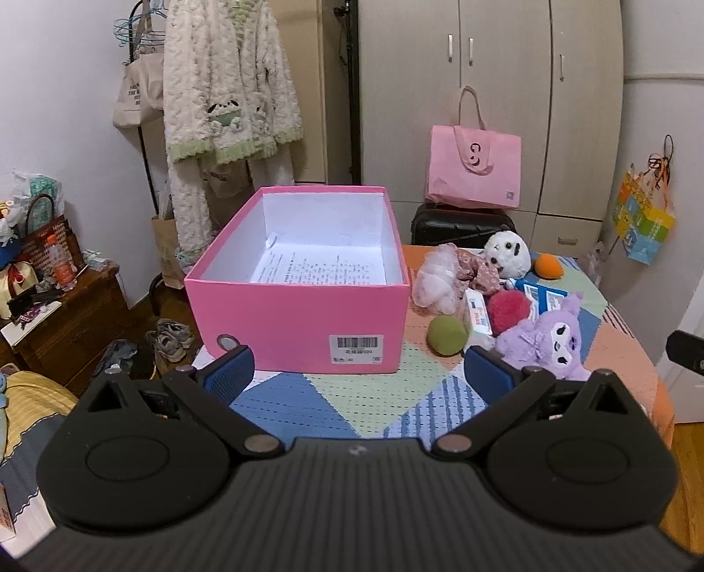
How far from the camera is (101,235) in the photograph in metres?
1.066

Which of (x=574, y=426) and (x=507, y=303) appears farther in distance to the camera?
(x=507, y=303)

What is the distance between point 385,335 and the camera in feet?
0.957

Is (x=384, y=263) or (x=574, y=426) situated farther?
(x=384, y=263)

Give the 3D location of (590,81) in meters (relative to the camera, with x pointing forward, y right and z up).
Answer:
(0.823, 0.872, 0.705)

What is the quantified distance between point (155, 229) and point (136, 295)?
33.8 cm

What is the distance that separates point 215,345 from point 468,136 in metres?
0.999

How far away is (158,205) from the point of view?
51.73 inches

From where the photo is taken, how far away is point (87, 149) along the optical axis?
0.910 metres

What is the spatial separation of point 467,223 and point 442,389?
795 mm

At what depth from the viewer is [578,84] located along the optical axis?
847mm

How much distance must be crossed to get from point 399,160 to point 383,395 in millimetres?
985

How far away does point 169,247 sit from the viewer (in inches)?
49.97

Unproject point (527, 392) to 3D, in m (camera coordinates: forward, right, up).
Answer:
(0.077, 0.047, -0.033)

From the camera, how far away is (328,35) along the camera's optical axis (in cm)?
106.7

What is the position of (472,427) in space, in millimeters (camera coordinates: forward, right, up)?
(65, 27, -36)

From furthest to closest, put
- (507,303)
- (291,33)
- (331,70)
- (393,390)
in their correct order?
1. (331,70)
2. (291,33)
3. (507,303)
4. (393,390)

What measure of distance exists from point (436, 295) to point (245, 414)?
0.251 metres

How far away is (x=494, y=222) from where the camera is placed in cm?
99.6

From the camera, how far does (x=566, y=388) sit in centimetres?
7.9

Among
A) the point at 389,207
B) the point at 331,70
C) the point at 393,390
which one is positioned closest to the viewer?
the point at 393,390

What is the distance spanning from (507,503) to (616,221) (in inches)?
48.44

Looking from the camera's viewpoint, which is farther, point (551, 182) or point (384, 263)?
point (551, 182)
